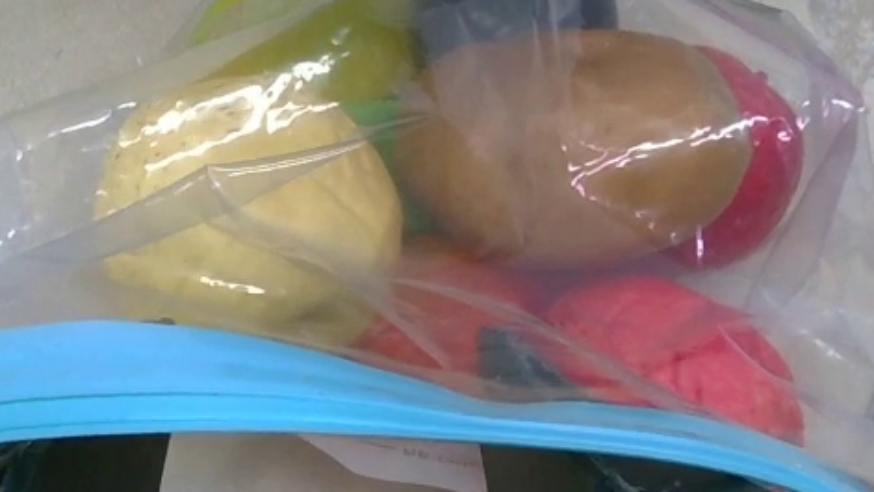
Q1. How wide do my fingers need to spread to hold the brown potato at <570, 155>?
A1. 57 mm.

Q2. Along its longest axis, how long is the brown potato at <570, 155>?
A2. 80 mm.

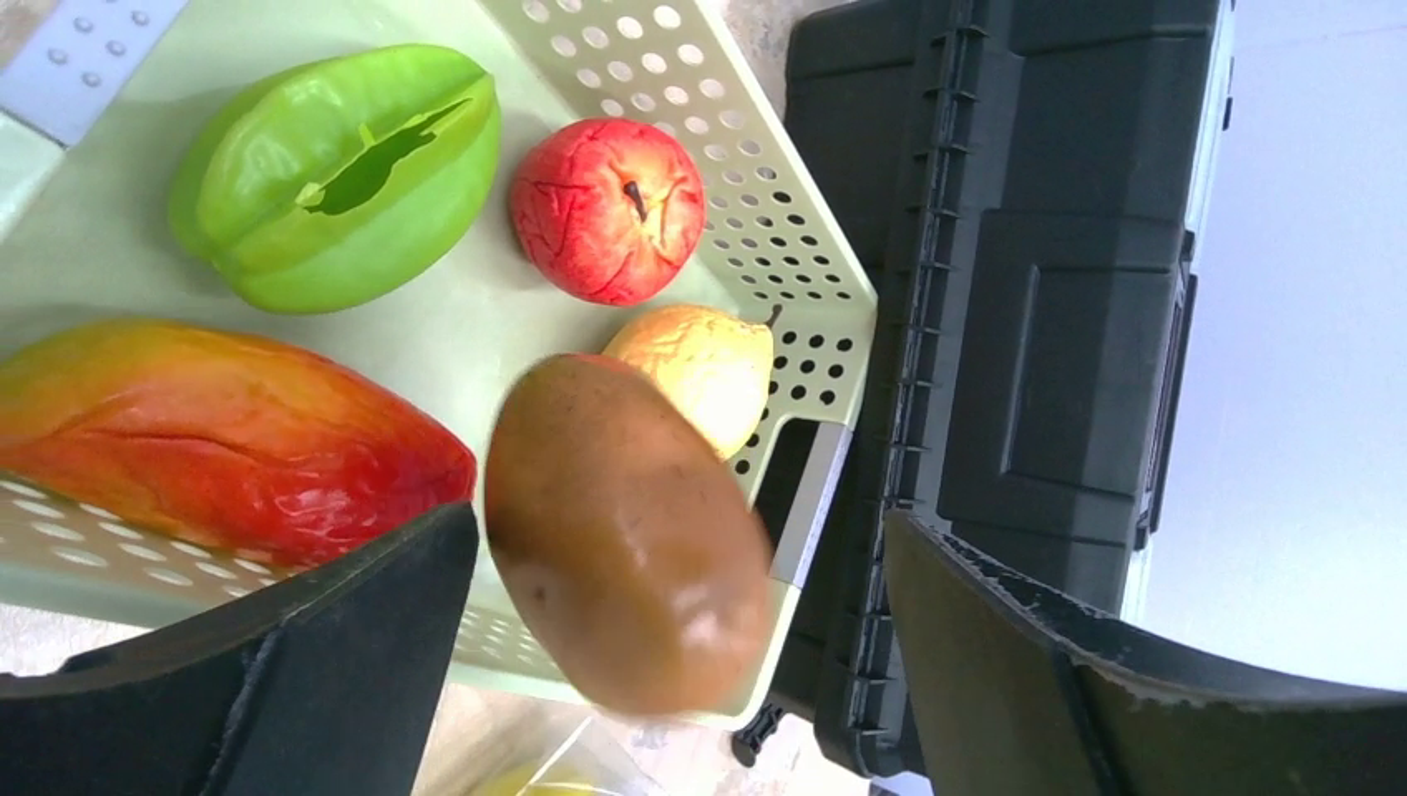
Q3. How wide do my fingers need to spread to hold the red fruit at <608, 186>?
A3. 62 mm.

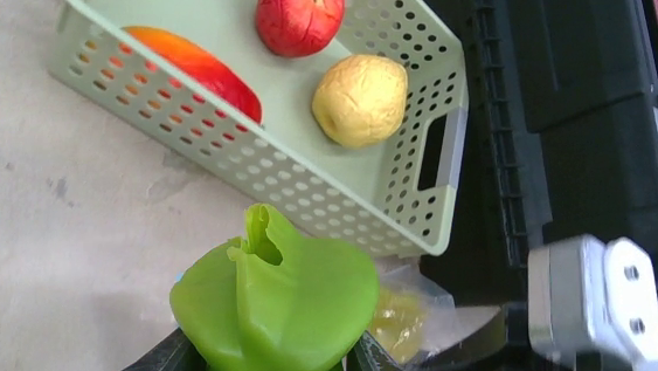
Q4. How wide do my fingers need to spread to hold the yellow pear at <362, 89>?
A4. 72 mm.

